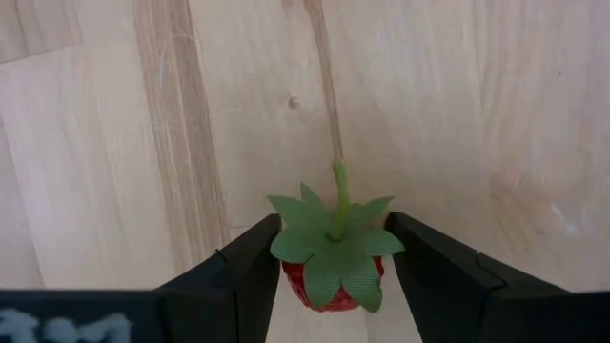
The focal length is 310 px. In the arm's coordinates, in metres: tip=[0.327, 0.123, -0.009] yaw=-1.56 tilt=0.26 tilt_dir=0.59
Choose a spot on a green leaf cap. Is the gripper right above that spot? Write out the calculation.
Green leaf cap: at (335, 238)
Where the gripper would land: (335, 225)
Offset right in the image ≈ 0.000 m
Offset up in the image ≈ -0.002 m
Image right, in the arm's axes = (cos(yaw), sin(yaw)) = (cos(-1.56), sin(-1.56)) = (0.011, -1.000)
Image up, in the arm's axes = (-sin(yaw), cos(yaw)) = (1.000, 0.011)
Move = offset right × image right + offset up × image up = 0.000 × (0.011, -1.000) + (-0.002) × (1.000, 0.011) = (-0.002, 0.000) m
Goal = tip + move = (0.327, 0.123) + (-0.002, 0.000) = (0.325, 0.123) m
Distance to move = √((-0.002)² + 0.000²) = 0.002 m
Lined up (within 0.02 m)? 0.002 < 0.02, so yes
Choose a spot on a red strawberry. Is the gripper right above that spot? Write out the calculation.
Red strawberry: at (328, 257)
Where the gripper would land: (335, 225)
Offset right in the image ≈ -0.002 m
Offset up in the image ≈ -0.006 m
Image right, in the arm's axes = (cos(yaw), sin(yaw)) = (cos(-1.56), sin(-1.56)) = (0.011, -1.000)
Image up, in the arm's axes = (-sin(yaw), cos(yaw)) = (1.000, 0.011)
Move = offset right × image right + offset up × image up = -0.002 × (0.011, -1.000) + (-0.006) × (1.000, 0.011) = (-0.006, 0.002) m
Goal = tip + move = (0.327, 0.123) + (-0.006, 0.002) = (0.321, 0.125) m
Distance to move = √((-0.006)² + 0.002²) = 0.006 m
Lined up (within 0.02 m)? 0.006 < 0.02, so yes
